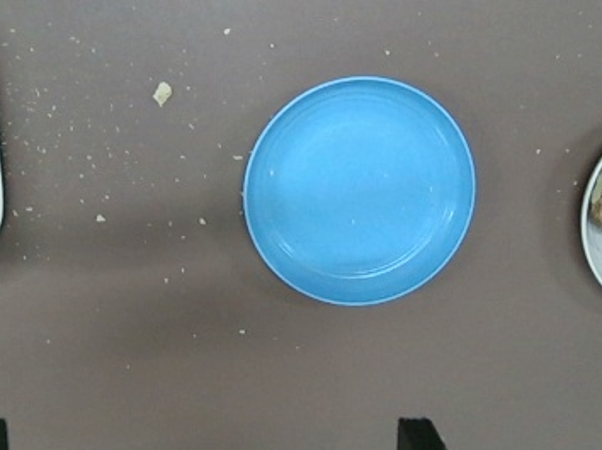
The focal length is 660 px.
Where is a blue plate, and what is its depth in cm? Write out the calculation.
Pixel: (361, 175)
Endpoints: (244, 191), (473, 191)
Apparent span = 473 − 244 = 229 px
Real span ≈ 19.9 cm
Distance from the camera = focal length × real span ÷ apparent span = 660 × 19.9 ÷ 229 = 57.4 cm
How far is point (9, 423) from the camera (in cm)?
61.1
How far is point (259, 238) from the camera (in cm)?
57.1
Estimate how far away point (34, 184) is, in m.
0.57
